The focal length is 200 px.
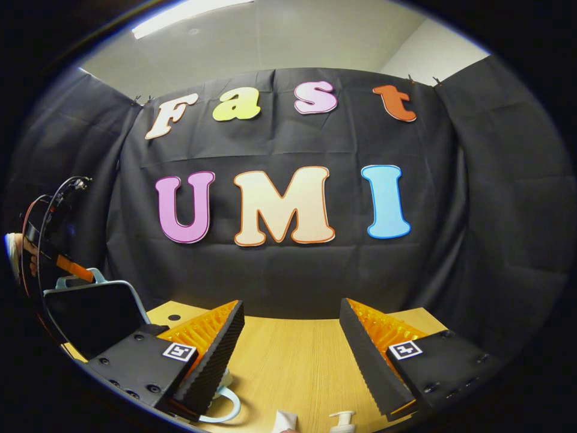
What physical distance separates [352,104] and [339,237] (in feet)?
2.219

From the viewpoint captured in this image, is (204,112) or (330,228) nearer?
(330,228)

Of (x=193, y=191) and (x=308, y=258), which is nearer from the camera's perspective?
(x=308, y=258)

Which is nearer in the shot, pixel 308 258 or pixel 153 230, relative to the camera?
pixel 308 258

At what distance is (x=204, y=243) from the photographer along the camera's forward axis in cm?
69.6

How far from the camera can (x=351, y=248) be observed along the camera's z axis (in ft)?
2.096

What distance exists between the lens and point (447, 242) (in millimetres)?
603

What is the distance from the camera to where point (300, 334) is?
0.511 metres

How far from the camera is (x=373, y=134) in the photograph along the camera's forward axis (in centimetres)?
69.0

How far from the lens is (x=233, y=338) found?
0.105 meters

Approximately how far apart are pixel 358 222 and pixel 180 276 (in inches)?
30.12

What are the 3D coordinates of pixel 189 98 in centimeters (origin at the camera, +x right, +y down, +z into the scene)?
(-59.0, -80.3, 82.9)

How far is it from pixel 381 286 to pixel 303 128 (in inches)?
30.27

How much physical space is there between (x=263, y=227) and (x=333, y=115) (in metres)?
0.620

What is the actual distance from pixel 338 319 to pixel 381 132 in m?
0.858

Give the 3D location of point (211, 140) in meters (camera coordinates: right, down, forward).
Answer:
(-0.343, -0.388, 0.757)

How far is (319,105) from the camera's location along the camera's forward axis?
734 mm

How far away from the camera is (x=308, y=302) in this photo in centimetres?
62.9

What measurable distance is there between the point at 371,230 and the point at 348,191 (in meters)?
0.180

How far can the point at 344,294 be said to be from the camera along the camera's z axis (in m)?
0.614

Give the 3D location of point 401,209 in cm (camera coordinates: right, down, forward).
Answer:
(42.3, -3.2, 63.5)
